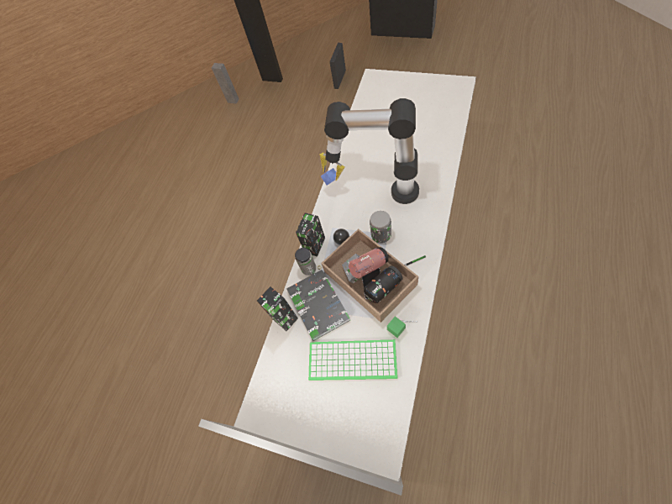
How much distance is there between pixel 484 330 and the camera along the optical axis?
225.6 centimetres

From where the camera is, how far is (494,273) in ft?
7.898

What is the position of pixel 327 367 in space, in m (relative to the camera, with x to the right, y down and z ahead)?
(-0.030, 0.396, 1.356)

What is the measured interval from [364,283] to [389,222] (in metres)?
0.246

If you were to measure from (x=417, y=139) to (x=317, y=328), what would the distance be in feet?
3.204

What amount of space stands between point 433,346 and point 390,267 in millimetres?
1008

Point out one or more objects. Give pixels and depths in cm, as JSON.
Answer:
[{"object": "box", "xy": [277, 308], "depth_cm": 129.2}, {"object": "book", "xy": [317, 305], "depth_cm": 145.5}, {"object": "jar", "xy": [305, 261], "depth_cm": 144.7}]

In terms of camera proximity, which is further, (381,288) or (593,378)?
(593,378)

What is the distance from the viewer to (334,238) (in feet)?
5.080

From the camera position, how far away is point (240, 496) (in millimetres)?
2033

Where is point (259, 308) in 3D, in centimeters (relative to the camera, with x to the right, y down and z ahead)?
(-48.8, 36.0, 251.1)

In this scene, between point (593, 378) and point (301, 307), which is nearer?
point (301, 307)

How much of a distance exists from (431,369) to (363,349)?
0.990 meters

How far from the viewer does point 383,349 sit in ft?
4.444

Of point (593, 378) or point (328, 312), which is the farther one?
point (593, 378)

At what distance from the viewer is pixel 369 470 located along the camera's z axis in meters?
1.206

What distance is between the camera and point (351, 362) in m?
1.349

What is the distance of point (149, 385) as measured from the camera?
2.374 meters
